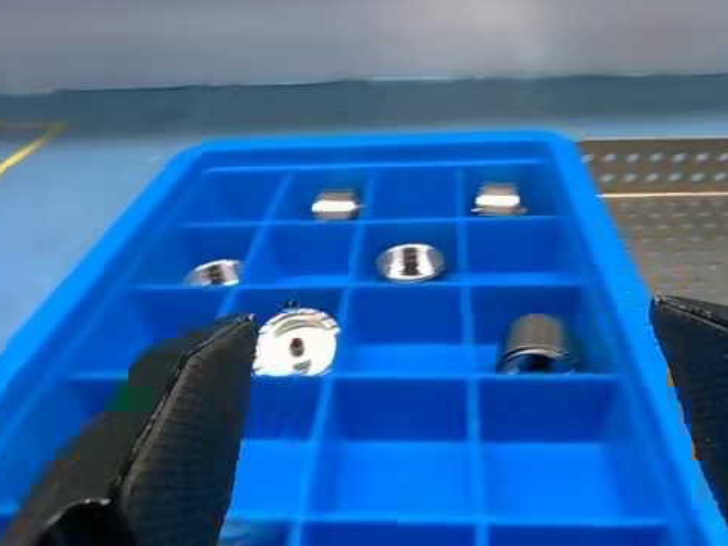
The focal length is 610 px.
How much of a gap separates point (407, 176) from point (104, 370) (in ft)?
0.66

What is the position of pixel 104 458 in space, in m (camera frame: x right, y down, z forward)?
(-0.027, 0.019, 0.065)

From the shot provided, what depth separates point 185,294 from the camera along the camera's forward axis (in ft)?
0.97

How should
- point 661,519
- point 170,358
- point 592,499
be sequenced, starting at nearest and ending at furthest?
point 170,358 < point 661,519 < point 592,499

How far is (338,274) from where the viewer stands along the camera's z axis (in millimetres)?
344

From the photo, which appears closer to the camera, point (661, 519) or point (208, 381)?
point (208, 381)

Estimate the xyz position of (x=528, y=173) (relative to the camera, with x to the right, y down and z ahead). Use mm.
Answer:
(100, -60, 362)

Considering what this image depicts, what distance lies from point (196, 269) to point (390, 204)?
0.12m

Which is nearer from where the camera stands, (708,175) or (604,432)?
(604,432)

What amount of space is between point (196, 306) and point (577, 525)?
0.645ft

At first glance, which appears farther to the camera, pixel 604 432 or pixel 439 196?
pixel 439 196

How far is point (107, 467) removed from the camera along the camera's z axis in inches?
2.53

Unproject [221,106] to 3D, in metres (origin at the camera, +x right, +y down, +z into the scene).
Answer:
(-0.158, -0.186, 0.681)

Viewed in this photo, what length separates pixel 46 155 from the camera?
1.987 feet

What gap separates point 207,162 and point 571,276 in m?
0.24

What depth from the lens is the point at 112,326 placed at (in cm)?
29.1

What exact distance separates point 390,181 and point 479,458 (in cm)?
20.8

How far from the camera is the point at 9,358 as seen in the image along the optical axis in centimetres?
23.8

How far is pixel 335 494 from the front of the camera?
22.3cm

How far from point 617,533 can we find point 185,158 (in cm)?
32.6

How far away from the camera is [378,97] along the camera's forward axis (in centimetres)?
66.4

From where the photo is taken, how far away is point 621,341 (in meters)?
0.21

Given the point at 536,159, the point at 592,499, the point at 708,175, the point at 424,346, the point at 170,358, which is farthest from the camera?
the point at 708,175
